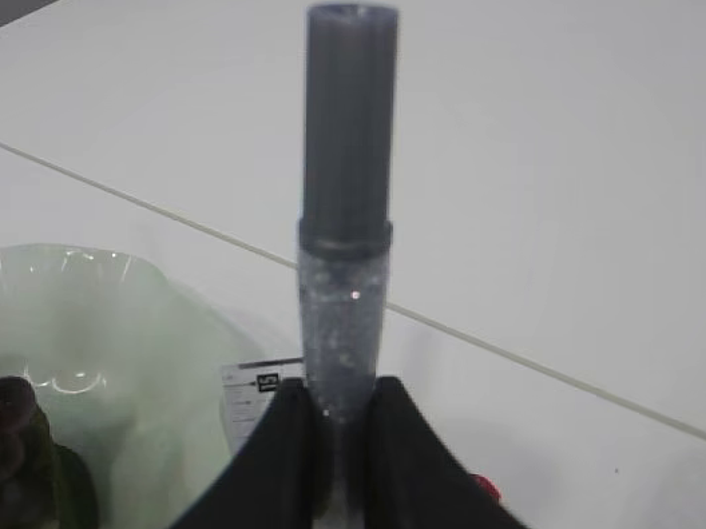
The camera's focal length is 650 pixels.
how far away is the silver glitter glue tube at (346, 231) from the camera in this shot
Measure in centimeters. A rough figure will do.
approximately 9 centimeters
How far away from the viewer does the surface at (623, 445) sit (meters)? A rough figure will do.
approximately 0.30 meters
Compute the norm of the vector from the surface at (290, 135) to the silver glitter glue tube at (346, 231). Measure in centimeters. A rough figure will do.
approximately 41 centimeters
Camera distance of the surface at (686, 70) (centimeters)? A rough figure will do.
approximately 55 centimeters
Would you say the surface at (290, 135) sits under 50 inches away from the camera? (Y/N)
Y
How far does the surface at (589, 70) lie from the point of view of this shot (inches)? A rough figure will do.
approximately 22 inches
